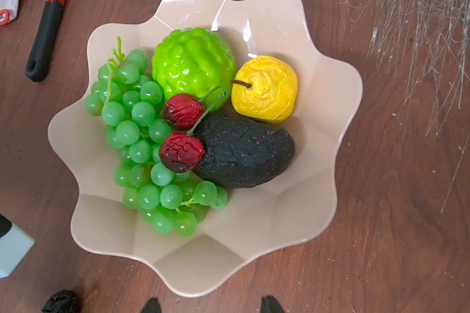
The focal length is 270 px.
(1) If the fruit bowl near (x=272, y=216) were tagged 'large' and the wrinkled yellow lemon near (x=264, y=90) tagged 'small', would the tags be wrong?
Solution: No.
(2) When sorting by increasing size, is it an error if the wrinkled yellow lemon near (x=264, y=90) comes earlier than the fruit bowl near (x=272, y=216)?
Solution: No.
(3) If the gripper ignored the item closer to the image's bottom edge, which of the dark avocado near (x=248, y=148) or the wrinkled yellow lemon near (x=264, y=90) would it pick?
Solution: The wrinkled yellow lemon.
